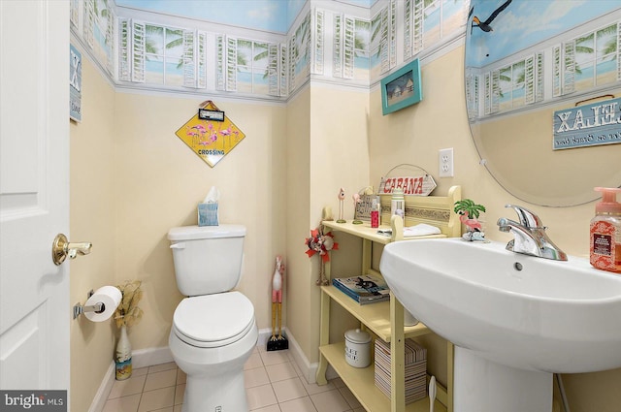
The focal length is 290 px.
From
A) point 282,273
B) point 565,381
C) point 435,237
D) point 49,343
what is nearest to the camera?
point 49,343

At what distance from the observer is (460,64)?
1.19 metres

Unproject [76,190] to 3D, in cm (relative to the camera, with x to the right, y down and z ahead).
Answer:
(-97, -6, 122)

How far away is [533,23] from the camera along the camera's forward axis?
93cm

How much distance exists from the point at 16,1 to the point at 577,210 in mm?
1349

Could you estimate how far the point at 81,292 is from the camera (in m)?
1.25

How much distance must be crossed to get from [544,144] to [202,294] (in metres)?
1.74

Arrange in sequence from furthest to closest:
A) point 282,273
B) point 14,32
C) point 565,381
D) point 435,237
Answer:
1. point 282,273
2. point 435,237
3. point 565,381
4. point 14,32

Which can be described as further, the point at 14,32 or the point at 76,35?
the point at 76,35

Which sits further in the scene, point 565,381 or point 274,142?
point 274,142

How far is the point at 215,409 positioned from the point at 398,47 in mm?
1962

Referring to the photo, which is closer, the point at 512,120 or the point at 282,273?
the point at 512,120

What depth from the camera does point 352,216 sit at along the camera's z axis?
5.82 ft

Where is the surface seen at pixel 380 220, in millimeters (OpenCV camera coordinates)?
(383, 79, 1601)

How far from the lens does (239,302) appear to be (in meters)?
1.54

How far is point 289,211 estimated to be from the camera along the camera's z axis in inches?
81.5

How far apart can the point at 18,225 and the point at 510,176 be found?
128cm

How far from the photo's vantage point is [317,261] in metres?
1.72

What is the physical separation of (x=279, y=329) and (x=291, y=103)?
1.59 meters

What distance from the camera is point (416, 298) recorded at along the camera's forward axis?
710mm

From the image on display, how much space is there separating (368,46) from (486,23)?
2.68 feet

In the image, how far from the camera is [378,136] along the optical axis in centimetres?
172

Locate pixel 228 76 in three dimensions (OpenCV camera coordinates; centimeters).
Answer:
(-55, -88, 199)
